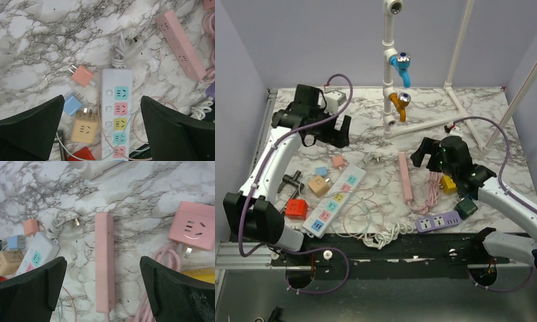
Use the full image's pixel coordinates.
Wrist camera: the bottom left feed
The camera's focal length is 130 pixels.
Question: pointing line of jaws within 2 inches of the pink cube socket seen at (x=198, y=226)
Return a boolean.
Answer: false

